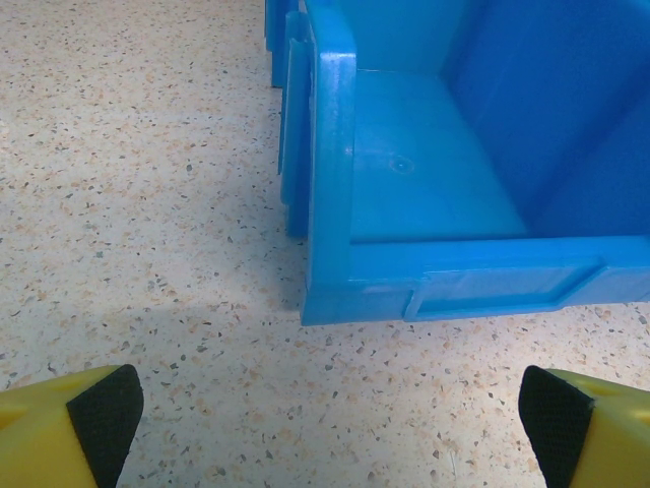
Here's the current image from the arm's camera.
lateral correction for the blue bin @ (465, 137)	right
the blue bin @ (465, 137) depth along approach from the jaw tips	21.0cm
